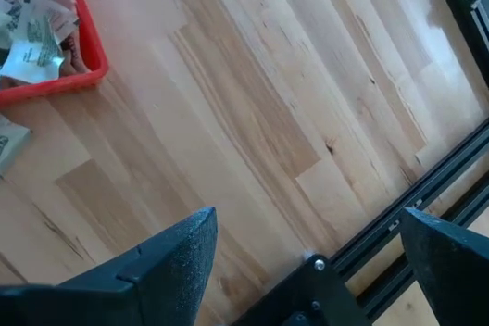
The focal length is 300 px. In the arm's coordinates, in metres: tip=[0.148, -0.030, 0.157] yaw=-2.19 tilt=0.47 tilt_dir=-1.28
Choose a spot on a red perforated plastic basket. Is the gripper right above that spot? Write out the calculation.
Red perforated plastic basket: at (17, 94)
Where the gripper would land: (239, 188)
Gap right in the picture ≈ -0.144 m
Gap up in the picture ≈ 0.063 m
Picture right, in the arm's axes = (cos(yaw), sin(yaw)) = (cos(-2.19), sin(-2.19)) = (-0.580, -0.814)
Picture up, in the arm's axes = (-sin(yaw), cos(yaw)) = (0.814, -0.580)
Move = gap right · picture right + gap up · picture up = -0.144 · (-0.580, -0.814) + 0.063 · (0.814, -0.580) = (0.135, 0.081) m
New position = tip + move = (0.148, -0.030) + (0.135, 0.081) = (0.283, 0.051) m
Distance to move = √(0.135² + 0.081²) = 0.157 m
Lined up (within 0.02 m)? 0.157 ≥ 0.02, so no
